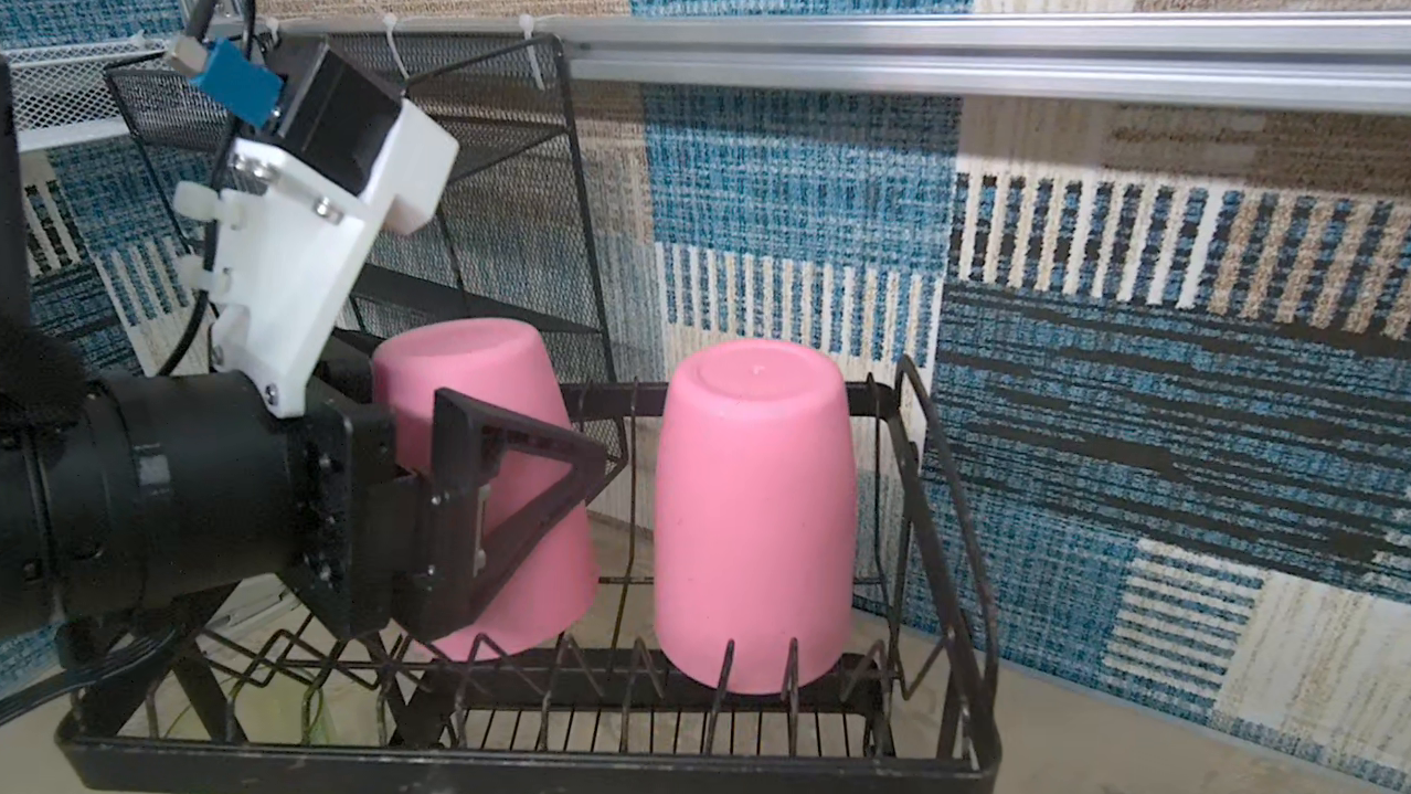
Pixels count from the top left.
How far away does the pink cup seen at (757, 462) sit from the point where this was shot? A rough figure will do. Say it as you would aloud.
twenty-four centimetres
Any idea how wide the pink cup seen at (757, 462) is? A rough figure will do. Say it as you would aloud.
seven centimetres
